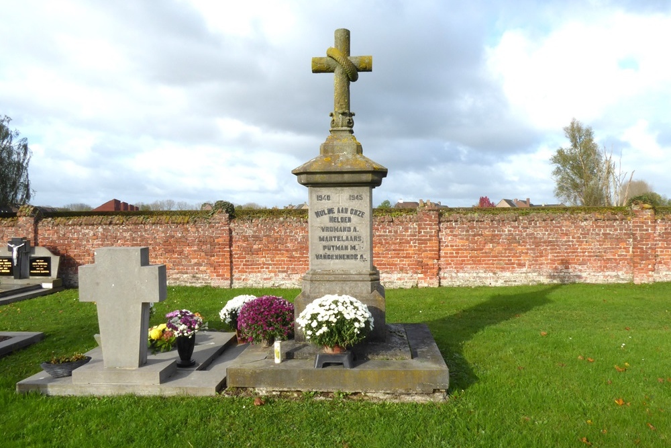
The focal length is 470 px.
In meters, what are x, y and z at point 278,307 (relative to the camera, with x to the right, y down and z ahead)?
(-0.77, 1.13, 6.27)

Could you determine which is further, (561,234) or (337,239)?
(561,234)

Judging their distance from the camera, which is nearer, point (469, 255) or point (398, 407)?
point (398, 407)

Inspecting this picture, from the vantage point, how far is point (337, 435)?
4.07m

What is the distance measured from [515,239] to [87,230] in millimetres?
12439

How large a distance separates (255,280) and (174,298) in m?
2.26

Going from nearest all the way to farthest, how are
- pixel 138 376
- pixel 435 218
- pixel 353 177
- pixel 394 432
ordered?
pixel 394 432 → pixel 138 376 → pixel 353 177 → pixel 435 218

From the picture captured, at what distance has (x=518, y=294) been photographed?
459 inches

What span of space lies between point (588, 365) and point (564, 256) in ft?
25.9

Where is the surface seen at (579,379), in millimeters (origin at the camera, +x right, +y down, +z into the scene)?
(2817, 1790, 5391)

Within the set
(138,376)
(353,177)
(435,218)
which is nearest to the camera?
(138,376)

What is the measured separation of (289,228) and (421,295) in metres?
4.05

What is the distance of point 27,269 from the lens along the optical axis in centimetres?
1368

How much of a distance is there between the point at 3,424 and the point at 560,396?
546cm

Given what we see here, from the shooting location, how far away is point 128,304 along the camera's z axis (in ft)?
17.5

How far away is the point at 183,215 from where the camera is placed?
544 inches

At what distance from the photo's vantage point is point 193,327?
19.0ft

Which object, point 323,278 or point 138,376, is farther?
point 323,278

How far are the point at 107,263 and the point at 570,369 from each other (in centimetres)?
568

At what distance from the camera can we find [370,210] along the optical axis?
20.5 ft

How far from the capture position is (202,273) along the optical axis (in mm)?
13242

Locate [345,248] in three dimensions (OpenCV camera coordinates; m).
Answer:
(0.13, 0.32, 6.25)

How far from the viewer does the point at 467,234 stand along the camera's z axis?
1298cm
